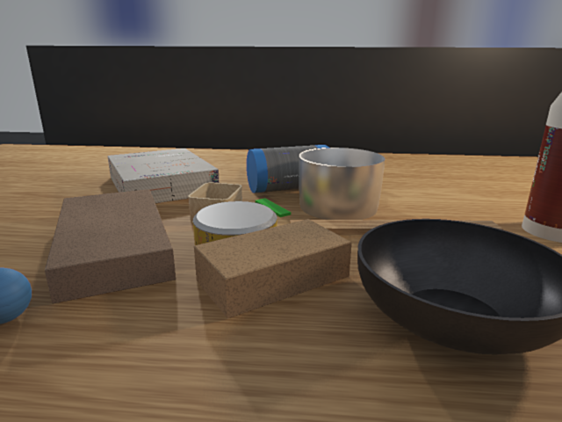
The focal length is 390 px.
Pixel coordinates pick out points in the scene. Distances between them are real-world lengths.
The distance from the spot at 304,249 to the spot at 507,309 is 15.9 cm.
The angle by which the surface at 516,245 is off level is 85 degrees.
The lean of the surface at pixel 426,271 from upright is 56 degrees.
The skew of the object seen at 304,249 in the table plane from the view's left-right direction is 32 degrees.
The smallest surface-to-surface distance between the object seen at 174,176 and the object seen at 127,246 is 2.7 cm.
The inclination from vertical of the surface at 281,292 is 0 degrees.
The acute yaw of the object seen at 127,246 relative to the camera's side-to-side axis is 67 degrees.
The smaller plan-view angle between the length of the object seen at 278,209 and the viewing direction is 33 degrees.
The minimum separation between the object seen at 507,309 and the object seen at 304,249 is 1.8 cm.
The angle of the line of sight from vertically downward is 69 degrees.
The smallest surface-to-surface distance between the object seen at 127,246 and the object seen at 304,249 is 1.8 cm.
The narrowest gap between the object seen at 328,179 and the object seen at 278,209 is 2.0 cm.
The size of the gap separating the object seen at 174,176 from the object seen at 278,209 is 6.6 cm.
